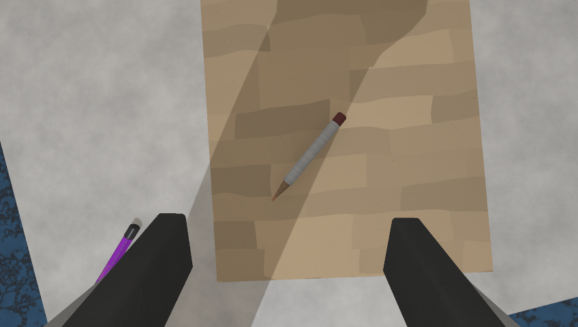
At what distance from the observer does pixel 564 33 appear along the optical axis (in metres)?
0.268

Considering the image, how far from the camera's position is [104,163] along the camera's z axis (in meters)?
0.301

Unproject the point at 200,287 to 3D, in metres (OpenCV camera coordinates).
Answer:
(-0.096, 0.135, 0.290)

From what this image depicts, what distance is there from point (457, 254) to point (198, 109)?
1.019 ft

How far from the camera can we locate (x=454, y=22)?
275 mm

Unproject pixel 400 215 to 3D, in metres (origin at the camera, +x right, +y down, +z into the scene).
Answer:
(0.115, 0.054, 0.275)

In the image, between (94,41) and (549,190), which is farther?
(94,41)

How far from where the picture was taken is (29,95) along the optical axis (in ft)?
1.017

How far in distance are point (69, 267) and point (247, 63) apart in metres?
0.305

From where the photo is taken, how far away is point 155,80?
299mm

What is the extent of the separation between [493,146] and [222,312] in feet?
1.086

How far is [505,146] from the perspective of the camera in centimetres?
27.0

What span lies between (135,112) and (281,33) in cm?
18.6

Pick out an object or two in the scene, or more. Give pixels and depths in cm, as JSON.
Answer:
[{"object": "pencil", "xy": [120, 248], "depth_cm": 28.7}, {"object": "pen", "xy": [311, 152], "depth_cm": 27.2}]

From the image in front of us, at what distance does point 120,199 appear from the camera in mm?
299

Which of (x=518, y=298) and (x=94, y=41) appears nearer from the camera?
(x=518, y=298)

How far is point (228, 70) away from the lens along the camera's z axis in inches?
11.50

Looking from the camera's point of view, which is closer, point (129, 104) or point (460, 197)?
point (460, 197)
